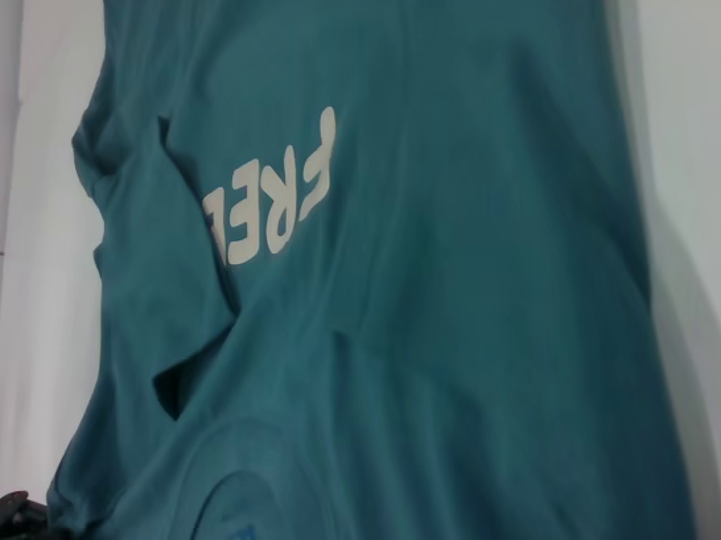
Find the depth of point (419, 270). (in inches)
around 11.5 in

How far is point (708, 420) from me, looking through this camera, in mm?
around 214 mm

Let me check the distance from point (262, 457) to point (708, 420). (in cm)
around 22.4 cm

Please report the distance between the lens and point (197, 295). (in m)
around 0.452 m

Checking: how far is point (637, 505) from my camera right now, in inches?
around 8.6 in

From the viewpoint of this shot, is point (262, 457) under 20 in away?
yes

